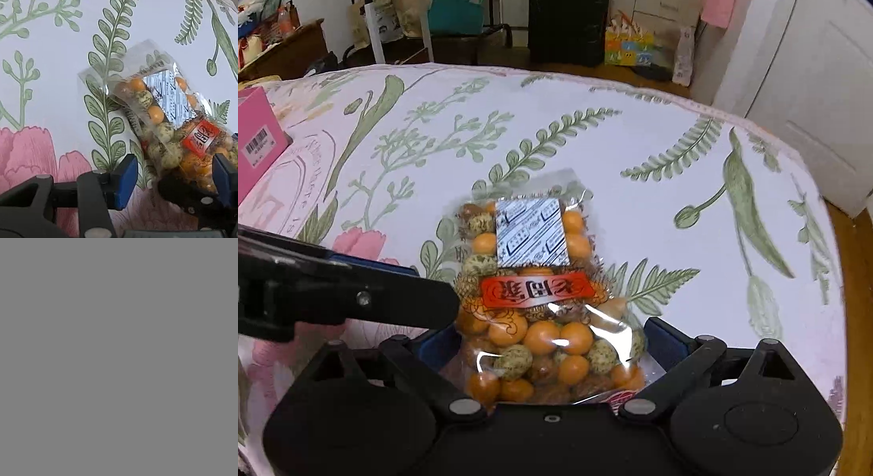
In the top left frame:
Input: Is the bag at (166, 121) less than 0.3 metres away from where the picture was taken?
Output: Yes
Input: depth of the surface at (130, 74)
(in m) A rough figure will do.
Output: 0.22 metres.
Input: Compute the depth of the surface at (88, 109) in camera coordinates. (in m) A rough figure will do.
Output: Approximately 0.19 metres.
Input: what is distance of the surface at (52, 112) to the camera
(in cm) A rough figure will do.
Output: Estimated at 17 centimetres.
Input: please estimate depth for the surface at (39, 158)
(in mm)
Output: Depth: 154 millimetres.
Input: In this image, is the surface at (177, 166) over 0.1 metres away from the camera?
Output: Yes
